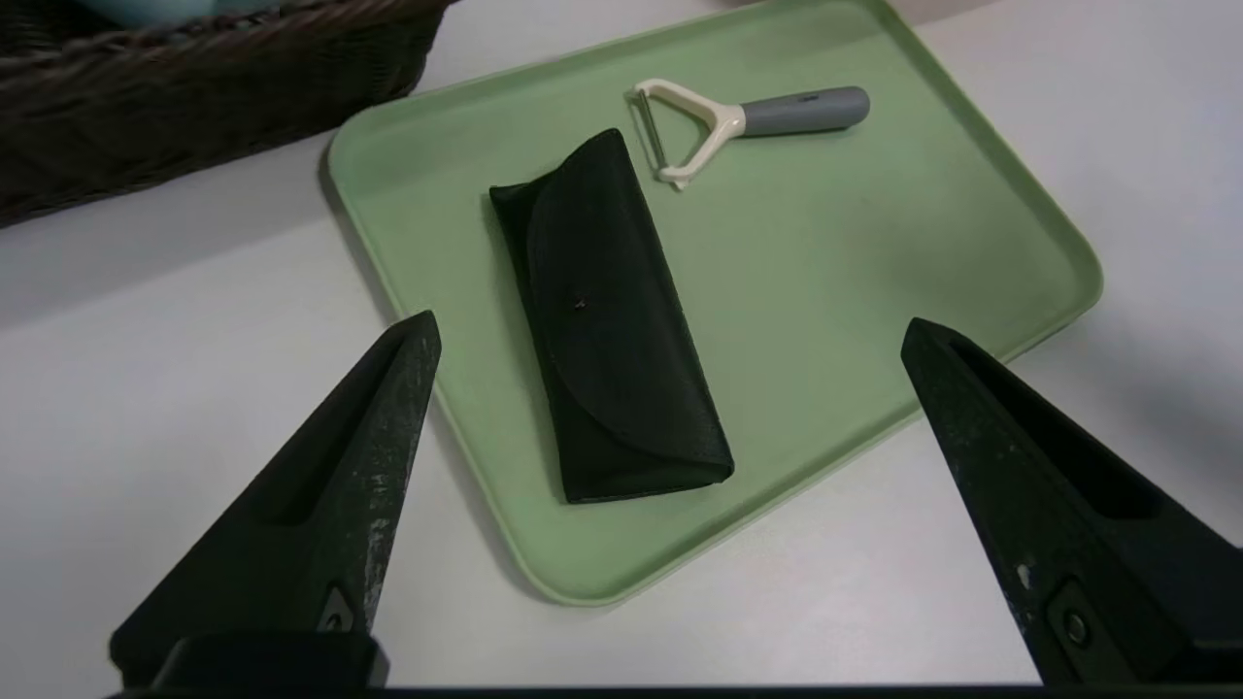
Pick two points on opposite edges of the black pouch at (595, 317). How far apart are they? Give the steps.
Real size ≈ 15.5 cm
Opposite edges: (547, 173), (654, 494)
Size in the image = √((654 - 547)² + (494 - 173)²) = 338 px
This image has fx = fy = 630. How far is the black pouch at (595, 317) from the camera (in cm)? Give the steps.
Depth = focal length × real size / size in the image = 630 × 15.5 / 338 = 28.9 cm
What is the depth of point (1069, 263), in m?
0.378
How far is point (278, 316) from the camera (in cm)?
28.2
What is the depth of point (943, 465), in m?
0.316
